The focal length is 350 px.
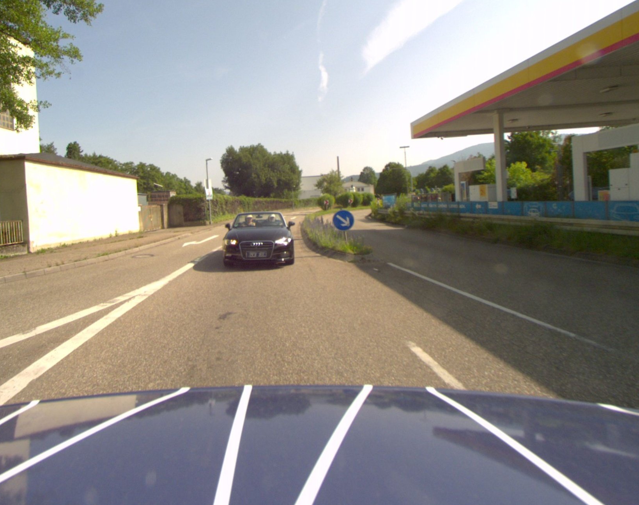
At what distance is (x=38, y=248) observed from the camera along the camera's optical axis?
11077 mm

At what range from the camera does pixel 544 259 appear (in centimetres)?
1034

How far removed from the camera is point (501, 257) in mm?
10791

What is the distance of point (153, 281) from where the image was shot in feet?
25.2

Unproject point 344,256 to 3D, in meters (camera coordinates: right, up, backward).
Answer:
(0.53, -0.07, -9.81)

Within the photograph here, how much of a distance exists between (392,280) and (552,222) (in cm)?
622

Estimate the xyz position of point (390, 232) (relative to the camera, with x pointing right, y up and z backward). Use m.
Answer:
(3.19, 1.06, -18.41)

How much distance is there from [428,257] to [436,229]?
7.45 metres

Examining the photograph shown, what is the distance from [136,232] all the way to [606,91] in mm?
21791

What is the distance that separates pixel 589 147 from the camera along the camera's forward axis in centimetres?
1193

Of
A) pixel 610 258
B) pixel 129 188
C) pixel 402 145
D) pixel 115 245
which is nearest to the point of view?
pixel 610 258

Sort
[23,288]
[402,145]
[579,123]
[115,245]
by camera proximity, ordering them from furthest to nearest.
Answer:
[402,145] > [579,123] > [115,245] > [23,288]

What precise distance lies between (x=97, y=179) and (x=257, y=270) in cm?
1180

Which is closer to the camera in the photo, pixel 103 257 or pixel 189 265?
pixel 189 265

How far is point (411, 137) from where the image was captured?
19524 millimetres

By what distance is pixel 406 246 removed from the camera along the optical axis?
13092mm

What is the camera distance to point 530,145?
50.7m

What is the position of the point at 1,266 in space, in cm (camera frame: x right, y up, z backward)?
(-901, -50, -859)

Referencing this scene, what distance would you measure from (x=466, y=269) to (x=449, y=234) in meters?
7.43

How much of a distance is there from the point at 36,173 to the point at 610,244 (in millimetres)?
16744

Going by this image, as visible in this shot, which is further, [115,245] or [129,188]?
[129,188]

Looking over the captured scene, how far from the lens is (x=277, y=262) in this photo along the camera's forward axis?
9.70 meters

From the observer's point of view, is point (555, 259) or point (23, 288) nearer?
point (23, 288)
